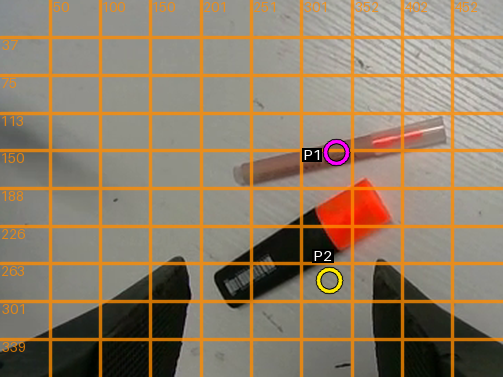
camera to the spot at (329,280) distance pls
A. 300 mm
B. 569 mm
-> A
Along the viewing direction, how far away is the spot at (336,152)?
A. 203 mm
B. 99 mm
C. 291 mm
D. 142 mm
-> C
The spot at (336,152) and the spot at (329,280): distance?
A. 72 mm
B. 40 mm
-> A
